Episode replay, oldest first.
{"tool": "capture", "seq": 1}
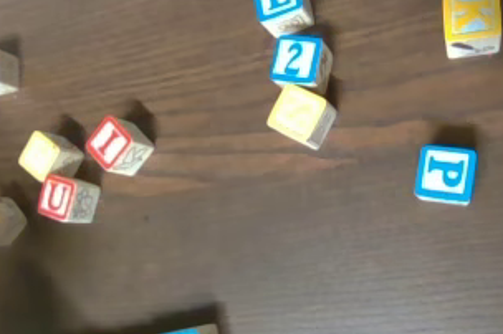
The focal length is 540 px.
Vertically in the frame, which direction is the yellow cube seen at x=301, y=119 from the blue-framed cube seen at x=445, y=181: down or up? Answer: Up.
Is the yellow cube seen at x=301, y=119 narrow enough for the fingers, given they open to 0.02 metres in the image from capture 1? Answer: No.
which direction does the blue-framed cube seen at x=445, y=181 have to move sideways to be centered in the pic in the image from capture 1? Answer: Left.
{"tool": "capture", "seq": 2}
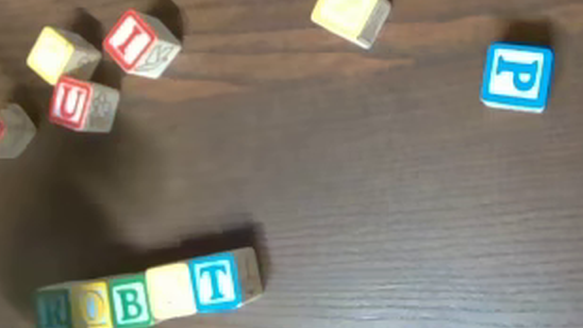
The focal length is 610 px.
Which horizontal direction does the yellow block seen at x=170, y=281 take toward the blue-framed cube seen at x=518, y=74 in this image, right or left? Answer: Right.
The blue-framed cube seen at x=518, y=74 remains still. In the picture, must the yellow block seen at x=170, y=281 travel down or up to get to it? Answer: Up.
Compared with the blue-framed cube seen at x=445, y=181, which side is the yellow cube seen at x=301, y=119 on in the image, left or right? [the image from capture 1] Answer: Left.
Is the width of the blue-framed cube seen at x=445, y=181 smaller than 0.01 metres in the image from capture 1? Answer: No.
